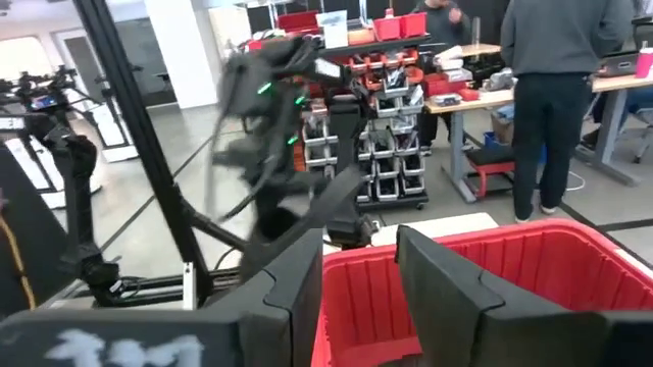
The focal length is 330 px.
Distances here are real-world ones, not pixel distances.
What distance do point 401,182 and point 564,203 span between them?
1181mm

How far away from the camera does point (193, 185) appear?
348.0cm

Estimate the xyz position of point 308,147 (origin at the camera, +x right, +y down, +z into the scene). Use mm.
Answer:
(-141, -286, 2416)

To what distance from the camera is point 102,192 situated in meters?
3.74

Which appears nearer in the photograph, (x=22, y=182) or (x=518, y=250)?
(x=518, y=250)

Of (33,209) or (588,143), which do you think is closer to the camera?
(33,209)

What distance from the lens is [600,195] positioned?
2402 mm

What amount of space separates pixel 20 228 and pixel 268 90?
2.53m

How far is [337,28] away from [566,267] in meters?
1.95

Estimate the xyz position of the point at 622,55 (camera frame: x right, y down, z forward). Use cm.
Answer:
(200.0, -88.8, 221.6)

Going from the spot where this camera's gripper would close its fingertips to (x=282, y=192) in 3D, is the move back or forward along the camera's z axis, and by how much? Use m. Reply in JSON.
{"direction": "forward", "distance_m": 0.361}

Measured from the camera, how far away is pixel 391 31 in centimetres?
205.4

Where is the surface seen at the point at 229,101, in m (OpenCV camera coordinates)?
(-0.123, -0.105, 0.408)

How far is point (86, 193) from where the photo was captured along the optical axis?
2.330ft

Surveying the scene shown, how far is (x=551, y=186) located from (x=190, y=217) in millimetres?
2202

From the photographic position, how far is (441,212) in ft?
8.02

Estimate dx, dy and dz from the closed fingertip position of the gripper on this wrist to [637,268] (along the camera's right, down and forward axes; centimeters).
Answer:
(38.3, 8.6, 30.7)

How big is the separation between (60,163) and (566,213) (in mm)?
2731

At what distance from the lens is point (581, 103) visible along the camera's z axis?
1.77 meters

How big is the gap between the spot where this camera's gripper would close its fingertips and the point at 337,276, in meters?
0.44

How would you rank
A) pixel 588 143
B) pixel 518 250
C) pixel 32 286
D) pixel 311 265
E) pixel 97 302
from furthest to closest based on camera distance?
pixel 588 143, pixel 32 286, pixel 97 302, pixel 518 250, pixel 311 265

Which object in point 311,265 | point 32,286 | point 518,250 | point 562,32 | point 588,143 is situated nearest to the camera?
point 311,265

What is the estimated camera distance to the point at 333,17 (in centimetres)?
205.0

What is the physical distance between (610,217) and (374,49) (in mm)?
1911

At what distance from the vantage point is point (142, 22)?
4.96 m

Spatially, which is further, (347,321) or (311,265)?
(347,321)

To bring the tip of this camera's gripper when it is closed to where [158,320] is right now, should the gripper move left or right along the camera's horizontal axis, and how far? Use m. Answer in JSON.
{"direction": "left", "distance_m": 0.028}
